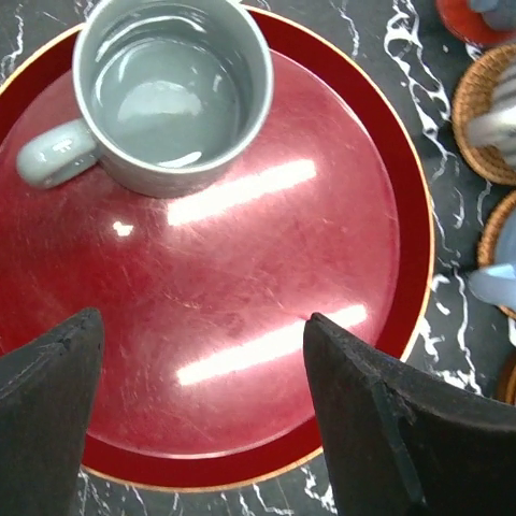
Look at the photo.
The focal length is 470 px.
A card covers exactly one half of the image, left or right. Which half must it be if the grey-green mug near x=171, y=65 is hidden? Left
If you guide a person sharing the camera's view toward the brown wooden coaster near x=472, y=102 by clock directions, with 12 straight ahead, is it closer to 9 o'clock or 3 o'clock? 3 o'clock
